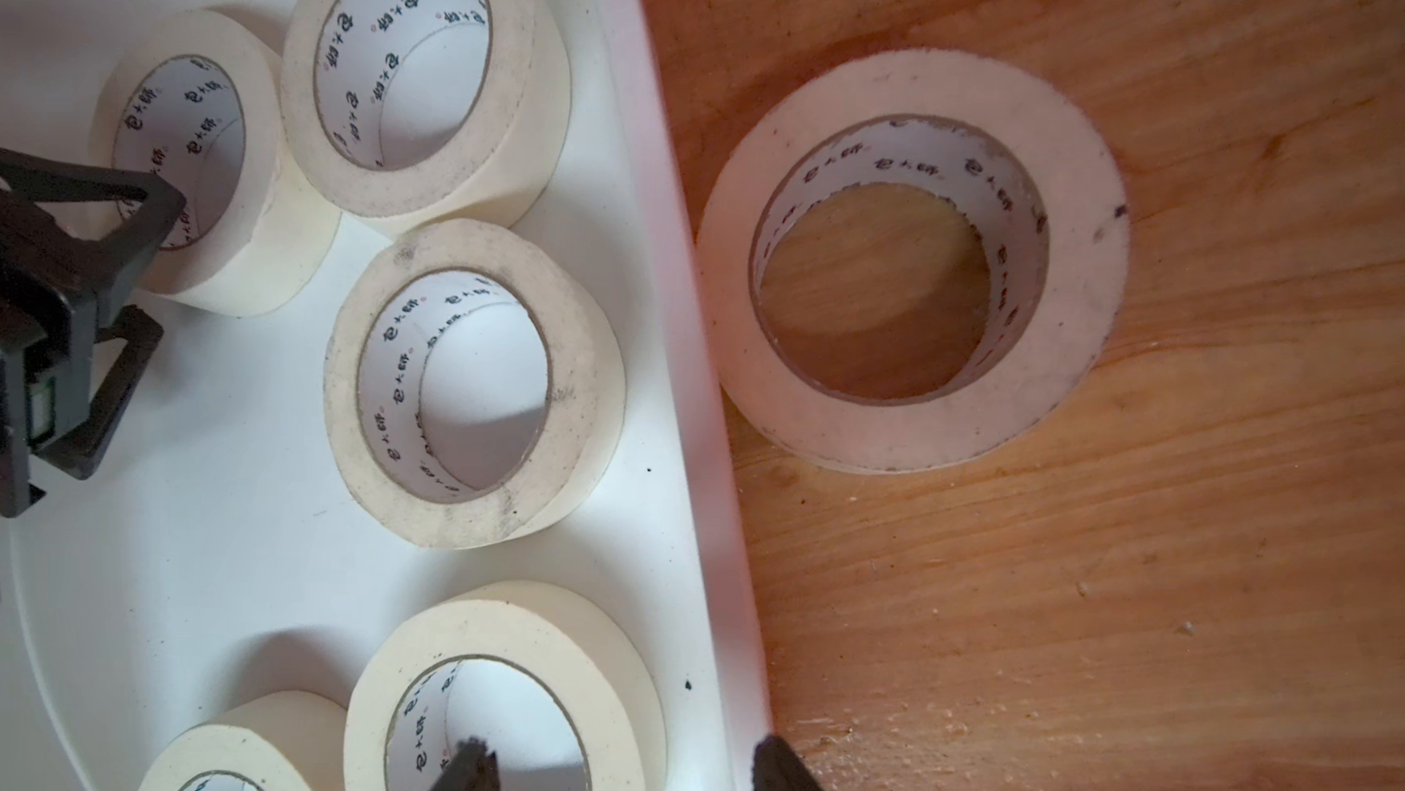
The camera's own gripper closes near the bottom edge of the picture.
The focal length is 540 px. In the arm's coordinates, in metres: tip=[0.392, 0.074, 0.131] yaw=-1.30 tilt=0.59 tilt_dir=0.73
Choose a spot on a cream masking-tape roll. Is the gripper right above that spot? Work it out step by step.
Cream masking-tape roll: pixel (950, 123)
Spot straight below the gripper: (711, 626)
Error right in the image ~ 0.075 m
Error up in the image ~ 0.147 m
Image right, in the arm's axes = (cos(yaw), sin(yaw)) = (cos(-1.30), sin(-1.30)) = (0.267, -0.964)
Image up, in the arm's axes = (-sin(yaw), cos(yaw)) = (0.964, 0.267)
Move = error right * image right + error up * image up = 0.075 * (0.267, -0.964) + 0.147 * (0.964, 0.267) = (0.162, -0.033) m
New position = tip + move = (0.392, 0.074) + (0.162, -0.033) = (0.554, 0.041) m
Distance to move = sqrt(0.162**2 + (-0.033)**2) = 0.165 m
Lined up (within 0.02 m)? 0.165 >= 0.02, so no
